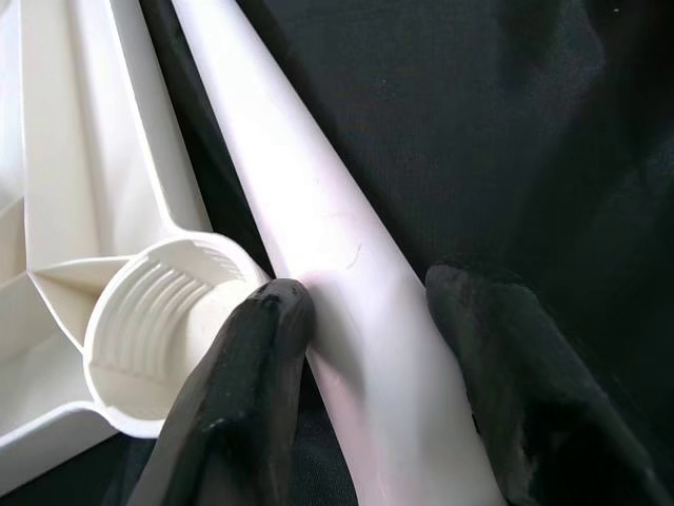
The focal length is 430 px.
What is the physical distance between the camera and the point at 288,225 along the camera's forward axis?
120 mm

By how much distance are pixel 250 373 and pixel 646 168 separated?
4.74 inches

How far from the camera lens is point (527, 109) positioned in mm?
136

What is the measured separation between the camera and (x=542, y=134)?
13.1 centimetres

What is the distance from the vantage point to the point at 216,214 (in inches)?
6.28

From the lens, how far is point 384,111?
15.3 cm

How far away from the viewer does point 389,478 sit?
3.24 inches

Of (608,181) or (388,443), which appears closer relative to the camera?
(388,443)

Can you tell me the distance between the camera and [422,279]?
0.124 metres

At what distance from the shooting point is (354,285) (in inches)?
4.04

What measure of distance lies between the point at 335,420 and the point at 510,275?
5.2 centimetres

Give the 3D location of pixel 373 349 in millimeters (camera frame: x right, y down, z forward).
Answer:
(8, 22, 93)

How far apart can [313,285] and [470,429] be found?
4.8 cm

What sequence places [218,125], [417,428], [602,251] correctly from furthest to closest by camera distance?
[218,125], [602,251], [417,428]

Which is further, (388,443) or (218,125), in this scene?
(218,125)

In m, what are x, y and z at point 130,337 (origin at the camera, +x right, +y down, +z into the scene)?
(-0.057, 0.025, 0.117)

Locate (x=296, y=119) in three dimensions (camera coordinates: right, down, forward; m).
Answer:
(-0.013, -0.042, 0.139)

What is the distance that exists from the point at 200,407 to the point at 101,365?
0.203 ft

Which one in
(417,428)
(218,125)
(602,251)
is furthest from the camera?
(218,125)

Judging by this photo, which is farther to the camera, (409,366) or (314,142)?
(314,142)

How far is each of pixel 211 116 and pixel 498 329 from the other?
168 mm

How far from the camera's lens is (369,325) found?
96mm

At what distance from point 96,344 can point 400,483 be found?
8.1cm
